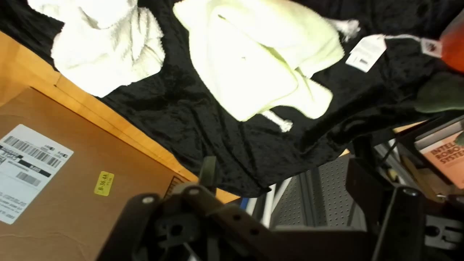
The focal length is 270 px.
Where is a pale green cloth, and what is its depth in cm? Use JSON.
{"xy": [246, 61], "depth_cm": 32.6}
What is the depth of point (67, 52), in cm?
40.4
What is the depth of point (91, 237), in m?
0.453
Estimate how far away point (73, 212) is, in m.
0.456
